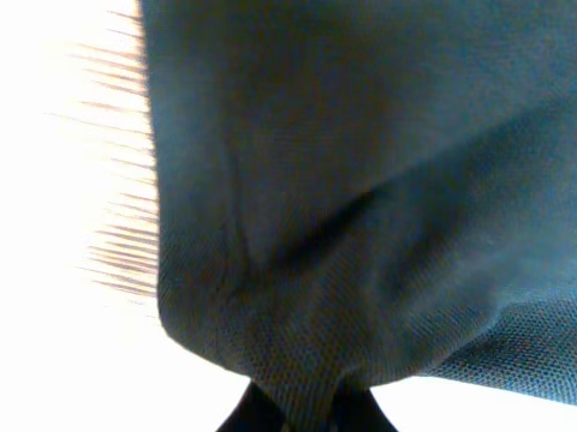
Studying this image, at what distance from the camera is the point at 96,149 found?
0.086 meters

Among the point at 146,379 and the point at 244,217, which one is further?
the point at 146,379

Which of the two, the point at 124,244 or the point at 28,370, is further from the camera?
the point at 28,370

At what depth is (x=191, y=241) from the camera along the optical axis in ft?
0.291

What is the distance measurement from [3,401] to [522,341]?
0.149 meters

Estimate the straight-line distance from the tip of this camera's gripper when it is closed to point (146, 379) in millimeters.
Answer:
51

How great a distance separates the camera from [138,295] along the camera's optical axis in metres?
0.101

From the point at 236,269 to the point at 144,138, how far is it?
0.110 feet

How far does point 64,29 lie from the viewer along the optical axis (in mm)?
82

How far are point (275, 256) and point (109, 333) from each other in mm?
57

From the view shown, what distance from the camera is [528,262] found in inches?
3.08

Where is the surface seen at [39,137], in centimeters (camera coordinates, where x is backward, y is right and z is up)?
(-9.1, -5.6, 1.8)

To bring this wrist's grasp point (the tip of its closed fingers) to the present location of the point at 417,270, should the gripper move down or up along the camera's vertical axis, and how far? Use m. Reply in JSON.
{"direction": "up", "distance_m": 0.023}

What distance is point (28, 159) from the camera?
9.3 cm

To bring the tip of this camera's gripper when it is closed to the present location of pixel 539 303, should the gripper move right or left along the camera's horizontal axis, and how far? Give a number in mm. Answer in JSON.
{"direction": "right", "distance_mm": 50}

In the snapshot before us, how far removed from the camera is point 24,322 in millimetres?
112

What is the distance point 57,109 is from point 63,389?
3.27 inches

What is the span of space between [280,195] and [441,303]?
4.0 centimetres

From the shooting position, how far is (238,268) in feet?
0.287

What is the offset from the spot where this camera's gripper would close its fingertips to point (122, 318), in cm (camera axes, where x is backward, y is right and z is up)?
(-1.2, -5.0, 0.7)

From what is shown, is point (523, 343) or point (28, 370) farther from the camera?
point (28, 370)

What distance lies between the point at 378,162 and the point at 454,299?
3.3 cm

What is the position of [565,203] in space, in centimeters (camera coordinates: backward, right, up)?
(-7.5, 5.6, 0.3)

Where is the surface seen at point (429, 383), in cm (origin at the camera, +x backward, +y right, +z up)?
(-9.4, 3.5, -4.1)

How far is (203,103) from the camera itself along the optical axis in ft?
0.255
